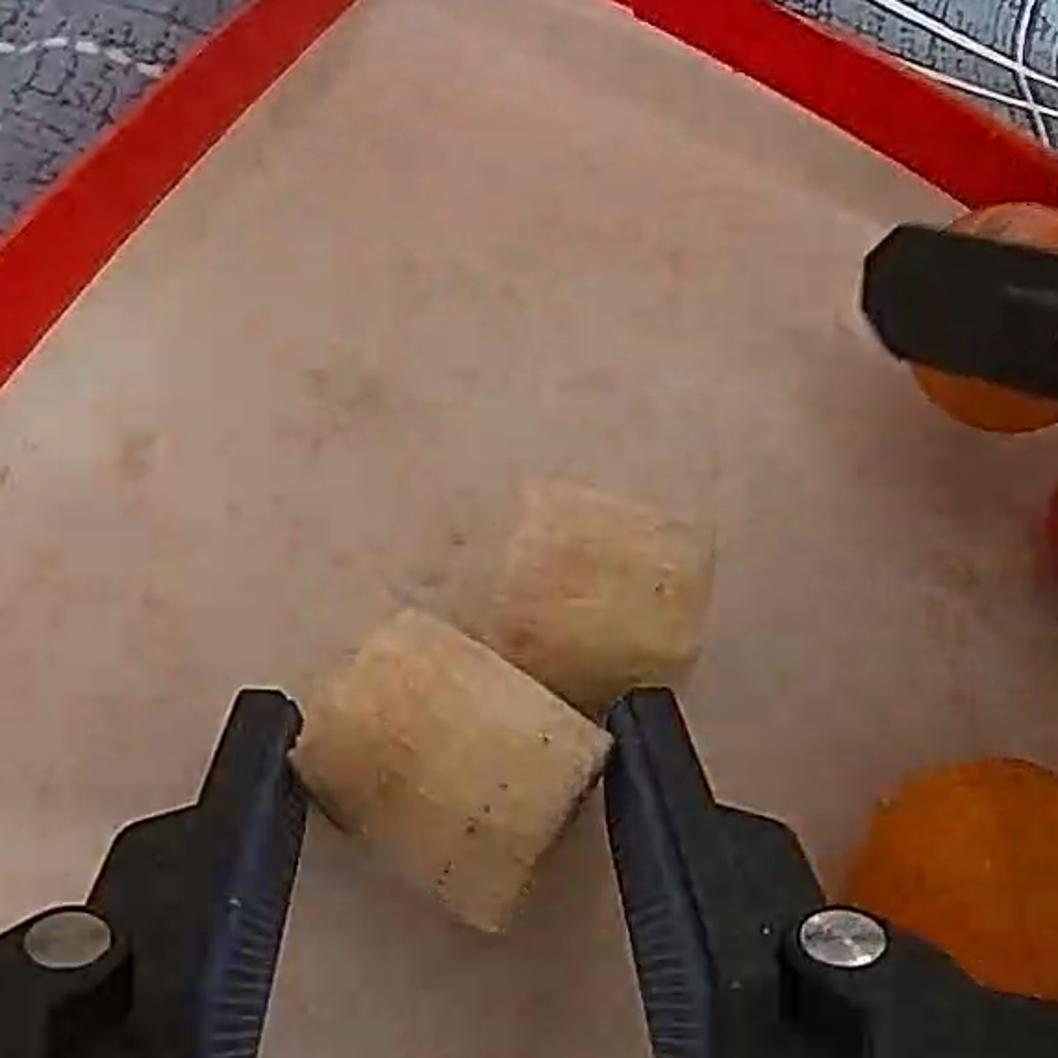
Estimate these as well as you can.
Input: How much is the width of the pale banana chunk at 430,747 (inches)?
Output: Around 1.1 inches
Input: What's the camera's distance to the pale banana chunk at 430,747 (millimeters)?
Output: Around 107 millimeters
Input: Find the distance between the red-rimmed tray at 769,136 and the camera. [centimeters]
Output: Around 19.5 centimeters
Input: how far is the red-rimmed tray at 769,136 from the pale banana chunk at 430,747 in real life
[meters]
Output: Around 0.135 meters
